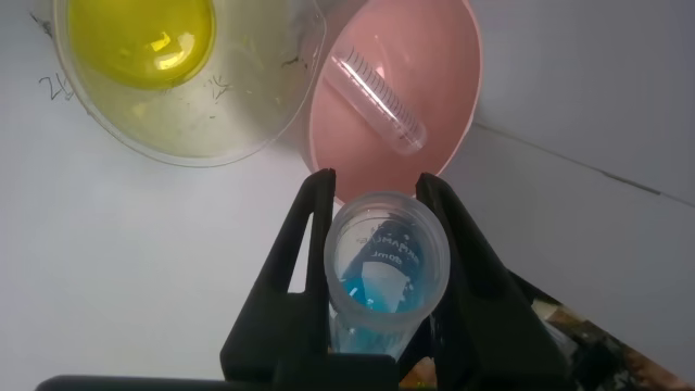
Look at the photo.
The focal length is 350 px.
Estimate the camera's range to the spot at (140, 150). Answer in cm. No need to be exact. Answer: Approx. 21 centimetres.
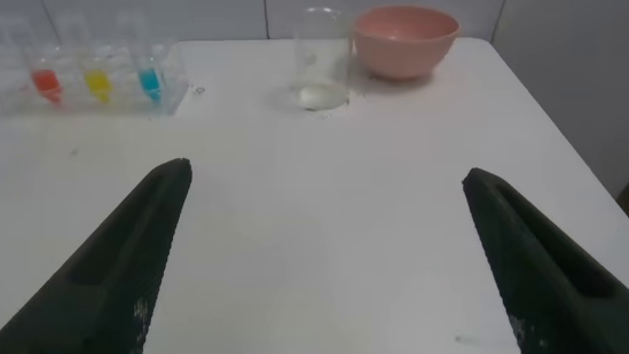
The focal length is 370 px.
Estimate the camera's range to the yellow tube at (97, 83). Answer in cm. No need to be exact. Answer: Approx. 49 centimetres.
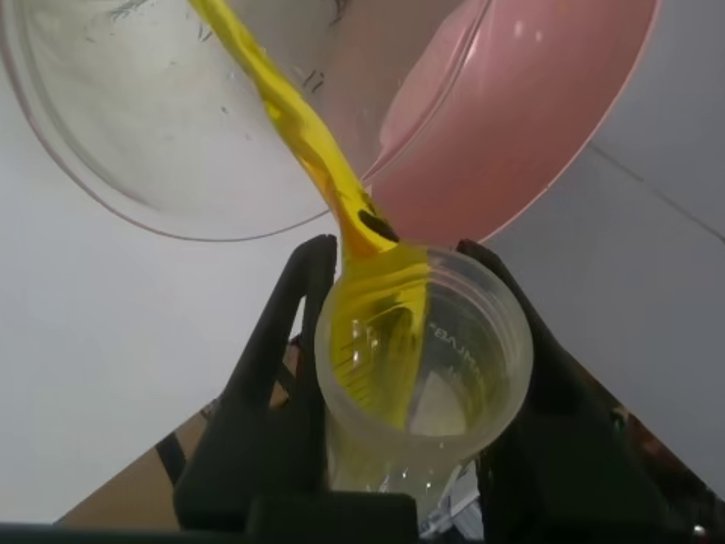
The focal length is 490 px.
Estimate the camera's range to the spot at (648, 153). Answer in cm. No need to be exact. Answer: Approx. 34 centimetres.
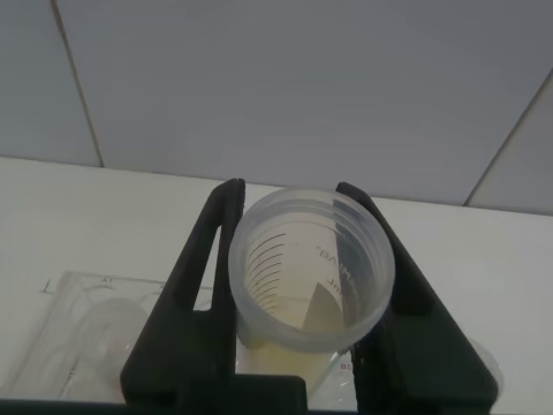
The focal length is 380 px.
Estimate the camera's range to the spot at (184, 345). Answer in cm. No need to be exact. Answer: Approx. 7 centimetres.
